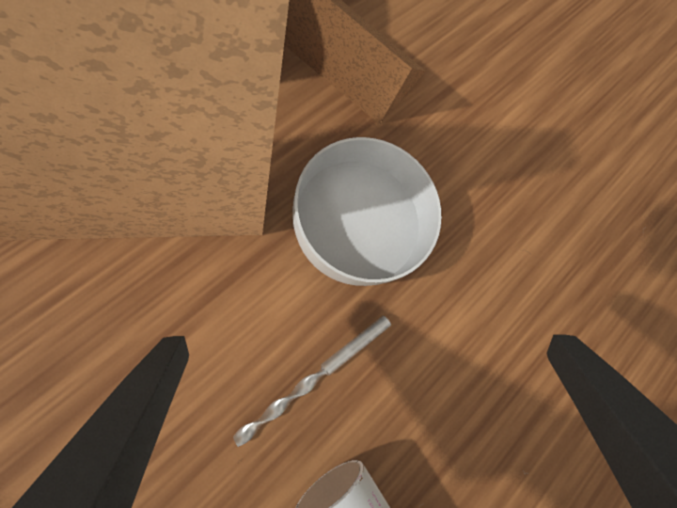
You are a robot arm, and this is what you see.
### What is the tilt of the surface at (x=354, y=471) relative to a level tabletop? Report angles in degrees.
about 89°

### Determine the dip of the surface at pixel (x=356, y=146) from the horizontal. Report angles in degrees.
about 88°

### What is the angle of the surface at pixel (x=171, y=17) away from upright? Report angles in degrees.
about 0°

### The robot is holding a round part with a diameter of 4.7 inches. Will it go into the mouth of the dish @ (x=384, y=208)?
no

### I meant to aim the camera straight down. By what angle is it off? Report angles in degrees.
about 18°

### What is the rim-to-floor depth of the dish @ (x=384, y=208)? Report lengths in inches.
about 0.8 inches

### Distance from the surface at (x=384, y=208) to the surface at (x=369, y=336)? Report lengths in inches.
about 2.5 inches

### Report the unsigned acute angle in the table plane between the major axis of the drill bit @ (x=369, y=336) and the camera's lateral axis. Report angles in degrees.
about 37°

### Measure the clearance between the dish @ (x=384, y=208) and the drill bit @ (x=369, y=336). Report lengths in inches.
about 0.6 inches

